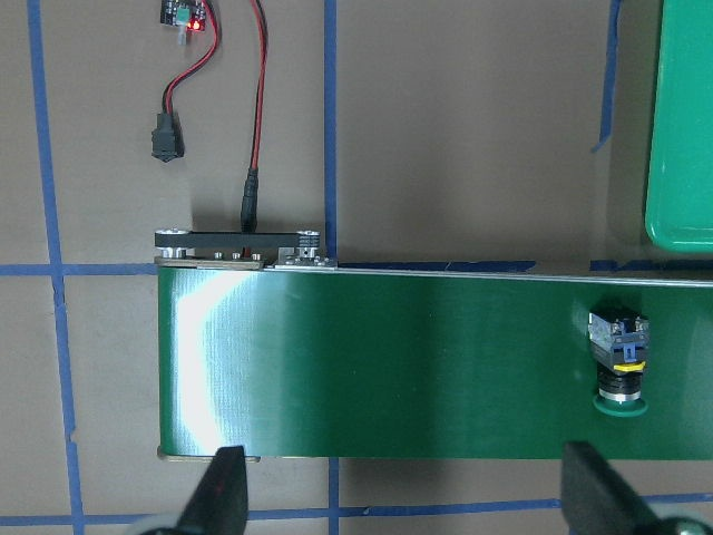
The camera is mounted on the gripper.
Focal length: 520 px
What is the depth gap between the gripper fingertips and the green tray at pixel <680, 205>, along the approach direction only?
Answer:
About 322 millimetres.
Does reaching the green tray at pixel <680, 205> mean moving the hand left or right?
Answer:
Right.
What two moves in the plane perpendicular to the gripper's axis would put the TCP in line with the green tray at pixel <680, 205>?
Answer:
Right by 277 millimetres, up by 80 millimetres.
